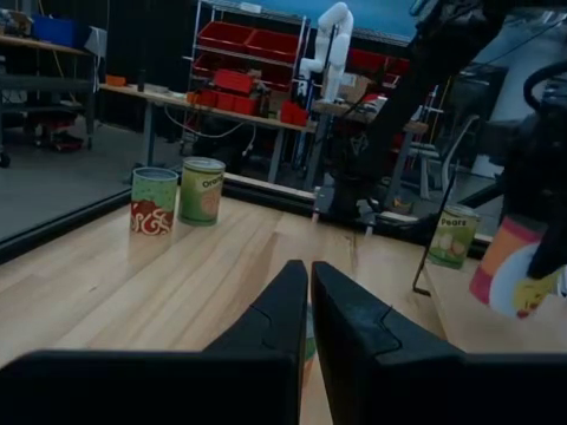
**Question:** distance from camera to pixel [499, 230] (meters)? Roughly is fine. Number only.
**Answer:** 0.4

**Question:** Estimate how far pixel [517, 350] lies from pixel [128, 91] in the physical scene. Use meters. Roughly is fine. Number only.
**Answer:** 3.6

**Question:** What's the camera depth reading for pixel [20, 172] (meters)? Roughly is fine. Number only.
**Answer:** 3.2

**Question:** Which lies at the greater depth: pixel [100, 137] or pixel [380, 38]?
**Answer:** pixel [100, 137]

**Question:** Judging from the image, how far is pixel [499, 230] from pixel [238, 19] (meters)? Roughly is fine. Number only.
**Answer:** 4.3

